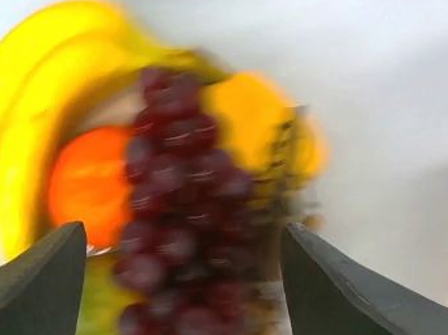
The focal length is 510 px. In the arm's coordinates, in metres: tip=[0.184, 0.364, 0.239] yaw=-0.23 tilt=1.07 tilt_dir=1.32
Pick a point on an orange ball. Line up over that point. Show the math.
Orange ball: pixel (89, 186)
Spot straight below the gripper: (177, 247)
Gap right in the picture ≈ -0.053 m
Gap up in the picture ≈ 0.039 m
Picture right, in the arm's axes = (cos(yaw), sin(yaw)) = (cos(-0.23), sin(-0.23)) = (0.974, -0.228)
Picture up, in the arm's axes = (-sin(yaw), cos(yaw)) = (0.228, 0.974)
Move = gap right * picture right + gap up * picture up = -0.053 * (0.974, -0.228) + 0.039 * (0.228, 0.974) = (-0.043, 0.050) m
New position = tip + move = (0.184, 0.364) + (-0.043, 0.050) = (0.141, 0.414) m
Distance to move = sqrt((-0.043)^2 + 0.050^2) = 0.066 m
Lined up already (within 0.02 m)? 0.066 >= 0.02, so no
